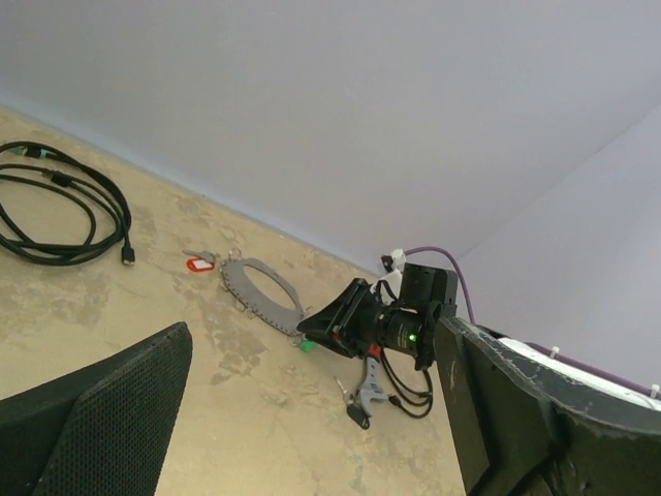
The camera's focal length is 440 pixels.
- true distance the spot at pixel [403, 55] to the spot at pixel [20, 453] (mm): 724
- relative depth the spot at pixel [316, 198] wrt the spot at pixel [25, 381] (mm): 458
- Euclidean the spot at pixel [25, 381]–the spot at pixel [150, 247] (mm): 242
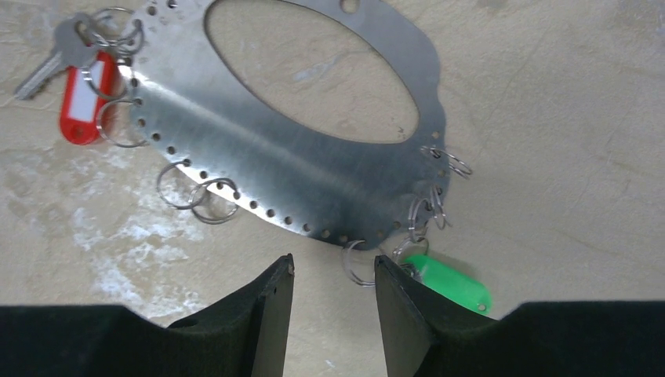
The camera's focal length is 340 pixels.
- true distance the spot at pixel [365, 243] to the spot at pixel [96, 245] (mm): 139
- relative depth the spot at pixel [96, 245] wrt the spot at pixel [566, 342] (mm): 142
- Euclidean the spot at pixel [566, 342]–the spot at pixel [285, 231] (mm): 150
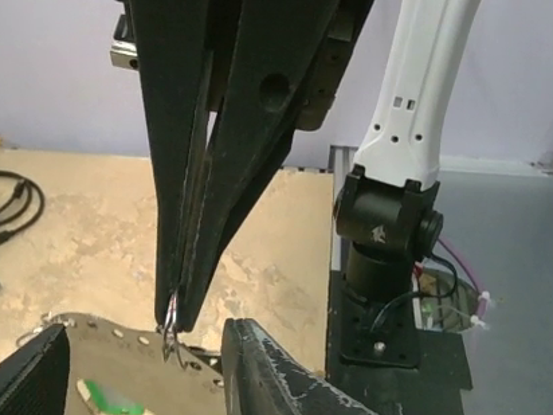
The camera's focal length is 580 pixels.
- true distance the spot at pixel [90, 191] to the spot at pixel [34, 143] (mm): 221
- relative depth the spot at pixel [298, 39] wrt the spot at pixel [283, 364] (mm): 21
- Euclidean the spot at pixel [344, 86]–the spot at pixel [283, 364] (mm): 716
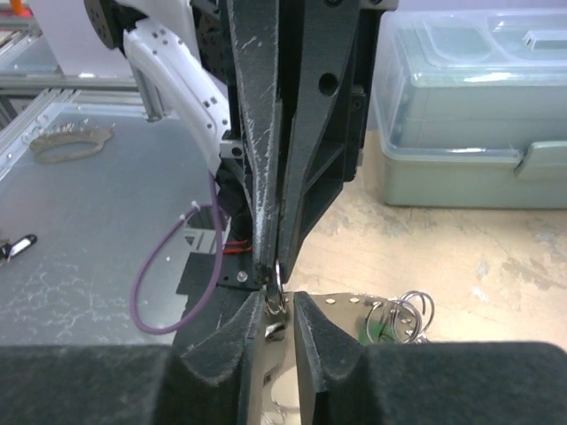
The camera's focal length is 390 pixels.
- true distance the spot at pixel [446, 243] to the spot at pixel [423, 77] (mm): 227
- relative depth the spot at pixel [45, 167] wrt the spot at pixel [446, 243] (mm): 140
- Euclidean the spot at pixel [316, 25]–the spot at pixel [443, 158] (mm): 377
